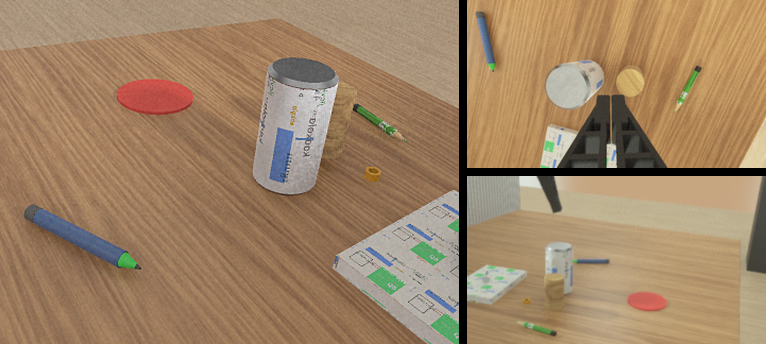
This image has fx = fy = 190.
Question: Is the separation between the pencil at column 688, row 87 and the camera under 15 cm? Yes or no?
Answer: No.

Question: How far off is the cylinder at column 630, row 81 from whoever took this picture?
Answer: ~29.9 cm.

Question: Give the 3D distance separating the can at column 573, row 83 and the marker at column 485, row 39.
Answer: ~24.9 cm.

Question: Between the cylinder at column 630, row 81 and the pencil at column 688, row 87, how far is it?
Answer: ~12.6 cm.

